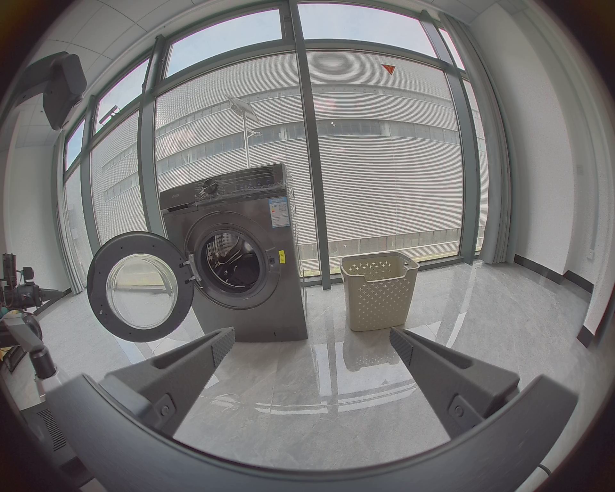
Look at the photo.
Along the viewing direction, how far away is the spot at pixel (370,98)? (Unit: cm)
Approximately 98.2 cm.

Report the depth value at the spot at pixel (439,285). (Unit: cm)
The spot at pixel (439,285) sits about 106.5 cm away.

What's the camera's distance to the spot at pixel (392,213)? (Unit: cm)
That's 124.1 cm.

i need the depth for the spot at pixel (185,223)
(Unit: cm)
61.0 cm.

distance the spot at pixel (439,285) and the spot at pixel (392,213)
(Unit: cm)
It's about 68.4 cm.

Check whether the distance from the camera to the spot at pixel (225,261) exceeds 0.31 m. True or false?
true

